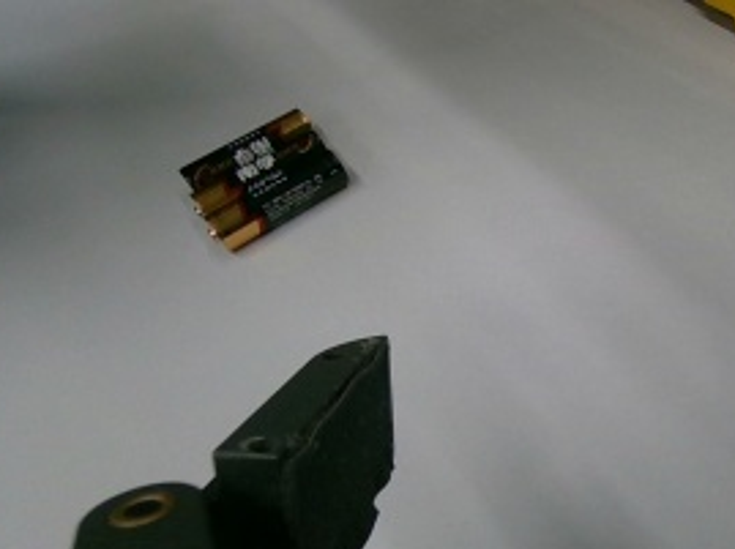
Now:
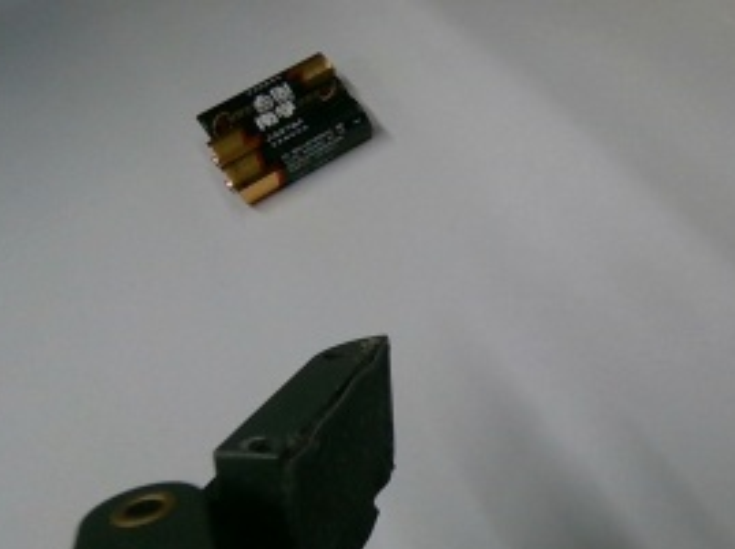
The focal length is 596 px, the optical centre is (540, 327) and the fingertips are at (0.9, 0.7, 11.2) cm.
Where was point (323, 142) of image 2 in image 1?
[302, 192]
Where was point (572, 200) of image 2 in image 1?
[542, 239]
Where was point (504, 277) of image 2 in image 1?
[481, 309]
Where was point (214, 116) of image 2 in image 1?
[196, 169]
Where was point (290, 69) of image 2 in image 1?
[270, 124]
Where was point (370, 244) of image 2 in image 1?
[350, 285]
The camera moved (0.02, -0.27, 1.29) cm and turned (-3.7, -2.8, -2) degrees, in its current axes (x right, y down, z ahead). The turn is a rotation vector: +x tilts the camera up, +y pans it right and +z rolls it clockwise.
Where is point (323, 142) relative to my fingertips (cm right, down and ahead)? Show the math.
In image 1: (302, 192)
Lens distortion: small
Corrected for the turn = (302, 192) rotated by (3.7, 2.8, 2) degrees = (337, 146)
Disparity in x = 337 − 323 = 14 px
Pixels from centre = 337 − 540 = -203 px
Depth = (focal length × move right − pixels from centre × move ahead) / disparity = (596 × 0.02 − (-203) × 1.29) / 14 = (11.92 − (-261.87)) / 14 = 273.79 / 14 = 19.6 cm
Right of the camera = (x − centre x) × depth / focal length = (323 − 540) × 19.6 / 596 = -7.1 cm
Down from the camera = (y − centre y) × depth / focal length = (142 − 327) × 19.6 / 596 = -6.1 cm
From the fingertips = (right, down, depth) − fingertips = (-7.1, -6.1, 19.6) − (0.9, 0.7, 11.2) = (-8.0, -6.8, 8.4) cm
Is that point where the fingertips would close? no
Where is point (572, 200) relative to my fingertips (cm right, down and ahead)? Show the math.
In image 1: (542, 239)
Lens distortion: small
Corrected for the turn = (542, 239) rotated by (3.7, 2.8, 2) degrees = (575, 200)
Disparity in x = 575 − 572 = 3 px, too small to triangulate
Depth ≈ 17.9 cm
Right of the camera = (x − centre x) × depth / focal length = (572 − 540) × 17.9 / 596 = 1.0 cm
Down from the camera = (y − centre y) × depth / focal length = (200 − 327) × 17.9 / 596 = -3.8 cm
From the fingertips = (right, down, depth) − fingertips = (1.0, -3.8, 17.9) − (0.9, 0.7, 11.2) = (0.1, -4.5, 6.7) cm
Is that point where the fingertips would close? no
